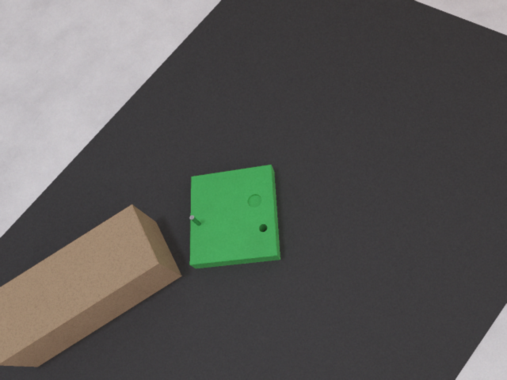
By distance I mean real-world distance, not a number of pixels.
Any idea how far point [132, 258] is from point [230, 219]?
9.4 cm
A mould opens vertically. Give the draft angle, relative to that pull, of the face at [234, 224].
90°
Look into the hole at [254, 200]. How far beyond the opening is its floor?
0.3 cm
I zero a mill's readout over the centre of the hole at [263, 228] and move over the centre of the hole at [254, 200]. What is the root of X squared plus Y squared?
2.9 cm
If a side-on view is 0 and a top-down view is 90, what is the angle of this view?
63°
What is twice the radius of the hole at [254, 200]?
1.4 cm
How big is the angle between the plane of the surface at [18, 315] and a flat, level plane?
0°
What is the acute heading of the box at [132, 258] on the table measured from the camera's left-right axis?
29°
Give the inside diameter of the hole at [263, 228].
0.8 cm
